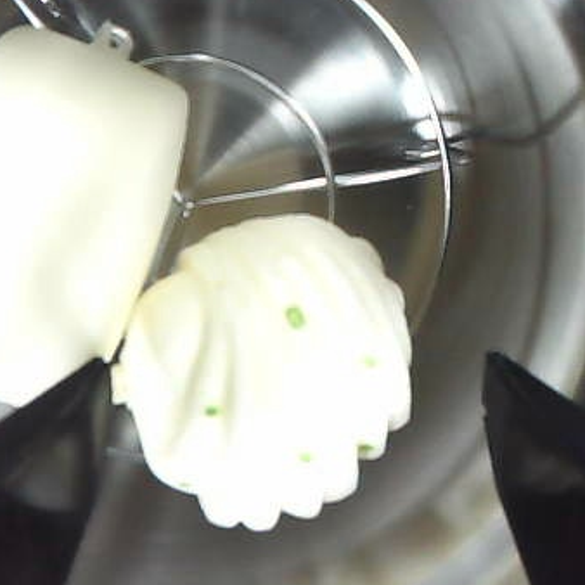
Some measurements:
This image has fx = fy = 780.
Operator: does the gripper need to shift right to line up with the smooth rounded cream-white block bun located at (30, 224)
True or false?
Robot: False
